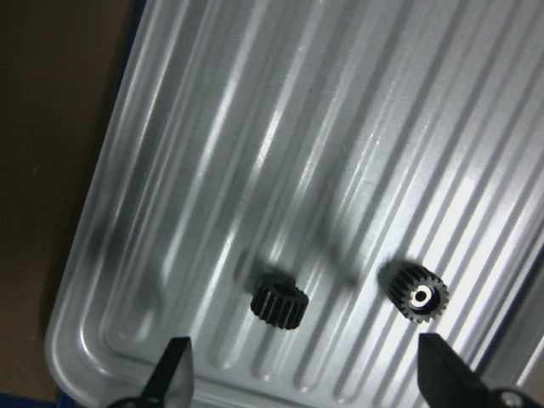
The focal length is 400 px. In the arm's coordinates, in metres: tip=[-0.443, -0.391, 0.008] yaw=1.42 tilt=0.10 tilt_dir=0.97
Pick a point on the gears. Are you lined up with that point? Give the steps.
Gears: pixel (280, 306)
Going straight down, the gripper lands at: (298, 332)
Gap right in the picture ≈ -0.010 m
Gap up in the picture ≈ 0.022 m
Picture right, in the arm's axes = (cos(yaw), sin(yaw)) = (cos(1.42), sin(1.42)) = (0.150, 0.989)
Picture up, in the arm's axes = (-sin(yaw), cos(yaw)) = (-0.989, 0.150)
Move = gap right * picture right + gap up * picture up = -0.010 * (0.150, 0.989) + 0.022 * (-0.989, 0.150) = (-0.023, -0.007) m
Goal = tip + move = (-0.443, -0.391) + (-0.023, -0.007) = (-0.466, -0.398) m
Distance to move = sqrt((-0.023)^2 + (-0.007)^2) = 0.024 m
Lined up (within 0.02 m)? 0.024 >= 0.02, so no
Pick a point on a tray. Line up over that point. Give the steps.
Tray: pixel (255, 128)
Going straight down, the gripper lands at: (298, 332)
Gap right in the picture ≈ -0.017 m
Gap up in the picture ≈ 0.087 m
Picture right, in the arm's axes = (cos(yaw), sin(yaw)) = (cos(1.42), sin(1.42)) = (0.150, 0.989)
Picture up, in the arm's axes = (-sin(yaw), cos(yaw)) = (-0.989, 0.150)
Move = gap right * picture right + gap up * picture up = -0.017 * (0.150, 0.989) + 0.087 * (-0.989, 0.150) = (-0.089, -0.004) m
Goal = tip + move = (-0.443, -0.391) + (-0.089, -0.004) = (-0.532, -0.395) m
Distance to move = sqrt((-0.089)^2 + (-0.004)^2) = 0.089 m
Lined up before moving (within 0.02 m)? 0.089 >= 0.02, so no
